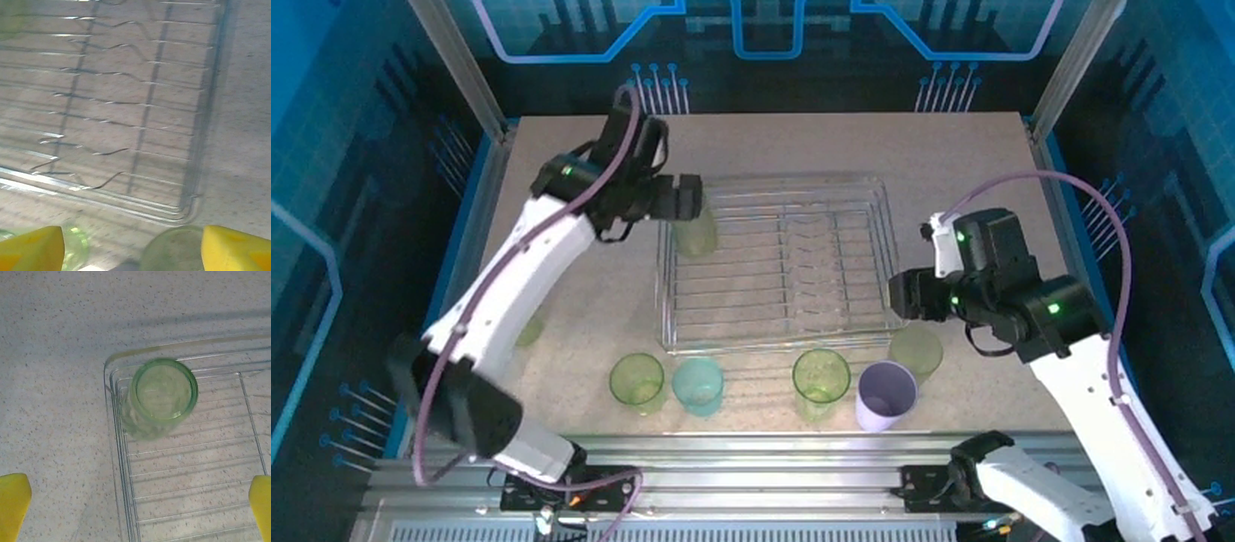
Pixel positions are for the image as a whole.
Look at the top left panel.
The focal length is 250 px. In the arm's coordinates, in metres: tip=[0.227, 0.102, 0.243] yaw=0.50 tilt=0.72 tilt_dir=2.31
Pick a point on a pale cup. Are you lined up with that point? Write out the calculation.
Pale cup: at (176, 265)
Where the gripper would land, going straight down: (169, 214)
Offset right in the image: about 0.009 m
Offset up in the image: about -0.035 m
Image right, in the arm's axes = (cos(yaw), sin(yaw)) = (cos(0.50), sin(0.50)) = (0.878, 0.479)
Image up, in the arm's axes = (-sin(yaw), cos(yaw)) = (-0.479, 0.878)
Move = offset right * image right + offset up * image up = 0.009 * (0.878, 0.479) + (-0.035) * (-0.479, 0.878) = (0.025, -0.026) m
New position = tip + move = (0.227, 0.102) + (0.025, -0.026) = (0.252, 0.076) m
Length of the move = sqrt(0.025^2 + (-0.026)^2) = 0.036 m
Lined up (within 0.02 m)? 0.036 >= 0.02, so no
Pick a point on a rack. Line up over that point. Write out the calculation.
Rack: at (200, 123)
Where the gripper would land, going straight down: (169, 214)
Offset right in the image: about 0.044 m
Offset up in the image: about 0.115 m
Image right, in the arm's axes = (cos(yaw), sin(yaw)) = (cos(0.50), sin(0.50)) = (0.878, 0.479)
Image up, in the arm's axes = (-sin(yaw), cos(yaw)) = (-0.479, 0.878)
Move = offset right * image right + offset up * image up = 0.044 * (0.878, 0.479) + 0.115 * (-0.479, 0.878) = (-0.016, 0.122) m
New position = tip + move = (0.227, 0.102) + (-0.016, 0.122) = (0.211, 0.224) m
Length of the move = sqrt((-0.016)^2 + 0.122^2) = 0.123 m
Lined up before the move (within 0.02 m)? 0.123 >= 0.02, so no
